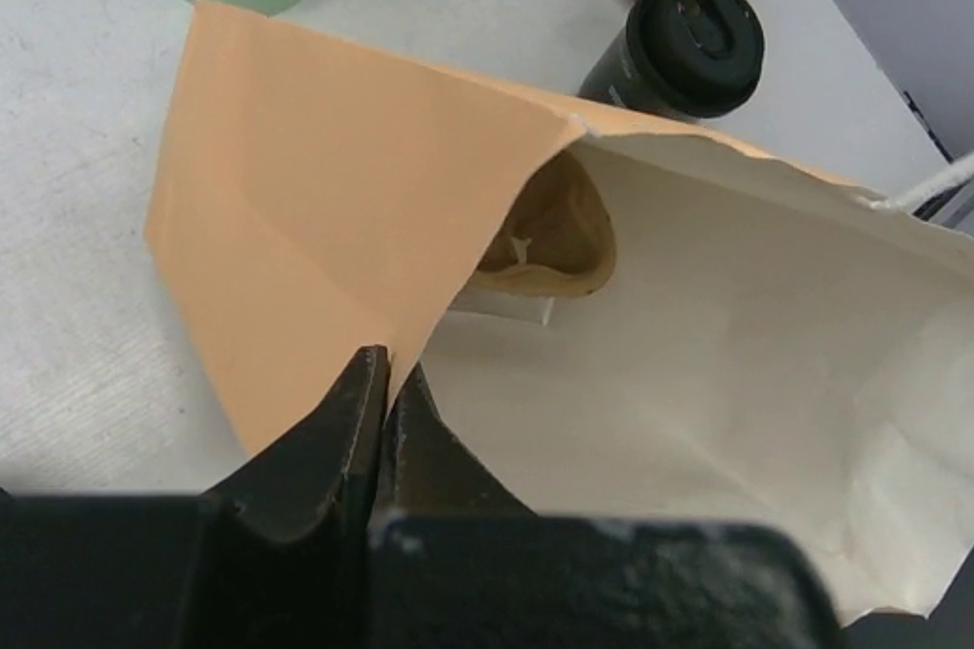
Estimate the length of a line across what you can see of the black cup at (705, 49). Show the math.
Physical size ≈ 8.2 cm
Edge pixels: (622, 31), (760, 62)
Size in pixels = √((760 − 622)² + (62 − 31)²) = 141 px
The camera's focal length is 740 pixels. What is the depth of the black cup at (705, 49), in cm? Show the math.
Distance = focal length × physical size / size in pixels = 740 × 8.2 / 141 = 43.0 cm
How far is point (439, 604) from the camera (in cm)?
3.1
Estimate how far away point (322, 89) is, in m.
0.191
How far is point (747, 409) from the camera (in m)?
0.306
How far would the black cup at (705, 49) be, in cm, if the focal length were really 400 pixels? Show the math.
Distance = focal length × physical size / size in pixels = 400 × 8.2 / 141 = 23.3 cm
